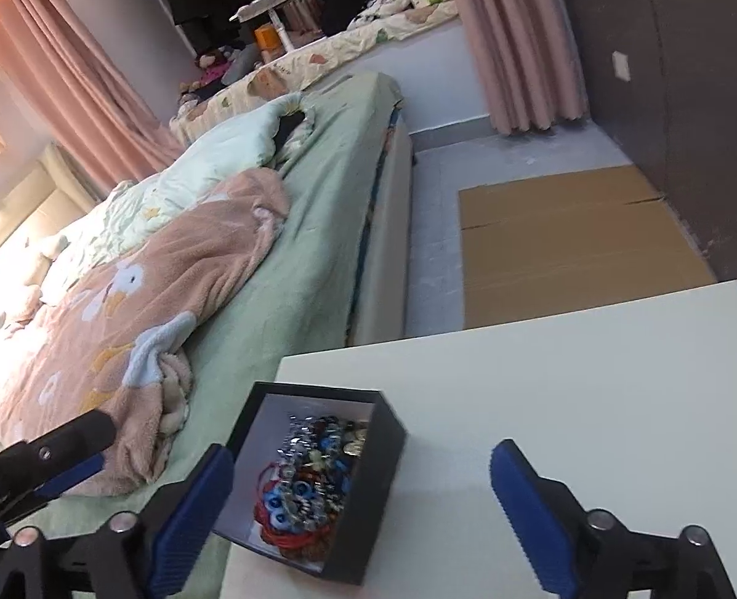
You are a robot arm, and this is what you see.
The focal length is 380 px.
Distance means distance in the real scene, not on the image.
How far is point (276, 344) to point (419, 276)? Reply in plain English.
Approximately 724 mm.
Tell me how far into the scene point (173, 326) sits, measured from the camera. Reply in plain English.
Roughly 412 mm from the viewpoint.
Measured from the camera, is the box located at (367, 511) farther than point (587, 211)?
No
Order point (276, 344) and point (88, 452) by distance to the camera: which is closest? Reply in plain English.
The closer one is point (88, 452).
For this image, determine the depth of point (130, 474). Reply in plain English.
The camera is 314 mm from point (130, 474).
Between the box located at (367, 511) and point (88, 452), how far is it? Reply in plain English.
Straight line: 157 mm.
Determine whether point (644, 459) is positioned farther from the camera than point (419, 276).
No
